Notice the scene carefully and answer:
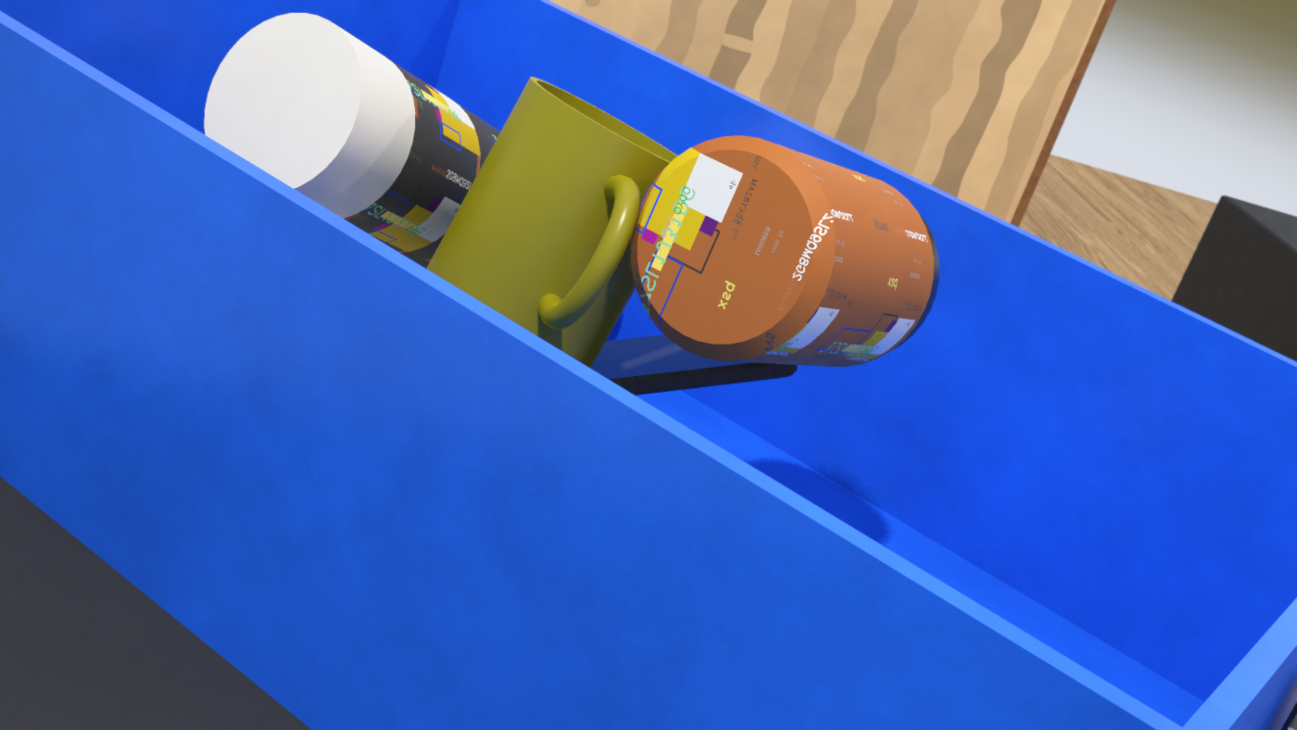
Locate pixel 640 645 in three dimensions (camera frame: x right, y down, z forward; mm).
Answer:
(-2, 82, 486)

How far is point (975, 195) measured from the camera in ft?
4.357

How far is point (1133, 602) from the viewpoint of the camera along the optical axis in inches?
31.81

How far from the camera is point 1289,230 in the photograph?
2.957m

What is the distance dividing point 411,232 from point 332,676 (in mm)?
226

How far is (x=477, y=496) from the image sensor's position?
1.681ft

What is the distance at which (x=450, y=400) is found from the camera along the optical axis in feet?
1.681

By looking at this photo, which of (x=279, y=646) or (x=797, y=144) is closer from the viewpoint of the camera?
(x=279, y=646)

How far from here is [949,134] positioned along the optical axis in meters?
1.303

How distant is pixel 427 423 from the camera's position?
0.519 meters

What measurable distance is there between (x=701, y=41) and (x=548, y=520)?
31.80 inches

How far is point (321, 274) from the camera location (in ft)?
1.756

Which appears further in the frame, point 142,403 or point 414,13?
point 414,13

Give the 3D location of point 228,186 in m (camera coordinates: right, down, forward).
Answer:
(-0.141, -0.060, 0.553)

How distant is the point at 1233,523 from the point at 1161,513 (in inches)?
1.33

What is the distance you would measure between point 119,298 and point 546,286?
0.538ft

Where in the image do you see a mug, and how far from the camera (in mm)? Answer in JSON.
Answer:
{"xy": [554, 220], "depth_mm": 656}

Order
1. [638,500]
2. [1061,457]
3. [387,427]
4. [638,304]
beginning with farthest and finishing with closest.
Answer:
[638,304], [1061,457], [387,427], [638,500]
